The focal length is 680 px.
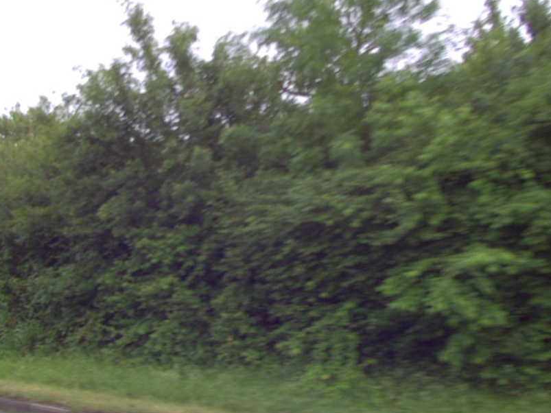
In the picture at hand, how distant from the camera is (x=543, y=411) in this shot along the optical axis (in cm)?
923

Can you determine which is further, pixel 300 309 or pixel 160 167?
pixel 160 167

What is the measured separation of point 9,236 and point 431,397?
1131 cm

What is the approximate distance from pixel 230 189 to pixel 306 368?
3.90 metres

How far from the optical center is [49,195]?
51.6 feet

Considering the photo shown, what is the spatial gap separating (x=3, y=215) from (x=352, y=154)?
413 inches

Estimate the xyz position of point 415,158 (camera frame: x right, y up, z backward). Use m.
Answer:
(2.05, 0.68, -10.77)

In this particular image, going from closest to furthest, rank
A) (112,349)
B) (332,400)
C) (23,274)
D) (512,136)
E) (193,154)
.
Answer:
(332,400)
(512,136)
(193,154)
(112,349)
(23,274)

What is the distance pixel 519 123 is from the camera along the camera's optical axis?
11263 mm

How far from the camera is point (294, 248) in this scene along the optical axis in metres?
13.5

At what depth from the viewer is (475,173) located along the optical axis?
11052mm

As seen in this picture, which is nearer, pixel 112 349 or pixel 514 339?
pixel 514 339

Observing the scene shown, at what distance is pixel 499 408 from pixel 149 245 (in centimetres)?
701

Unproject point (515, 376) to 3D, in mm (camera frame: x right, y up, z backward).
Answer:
(3256, -2274, -9717)

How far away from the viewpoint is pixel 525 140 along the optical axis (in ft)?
34.1

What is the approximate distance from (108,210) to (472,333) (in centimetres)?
690

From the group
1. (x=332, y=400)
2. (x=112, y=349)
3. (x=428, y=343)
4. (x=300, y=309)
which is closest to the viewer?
(x=332, y=400)

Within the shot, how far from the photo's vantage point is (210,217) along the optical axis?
13.7 m

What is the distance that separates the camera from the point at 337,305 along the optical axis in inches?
478

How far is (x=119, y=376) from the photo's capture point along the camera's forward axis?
1258cm

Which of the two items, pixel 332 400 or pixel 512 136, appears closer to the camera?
pixel 332 400

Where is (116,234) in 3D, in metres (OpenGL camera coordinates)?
(-3.39, -0.58, -14.36)

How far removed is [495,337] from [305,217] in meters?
3.33
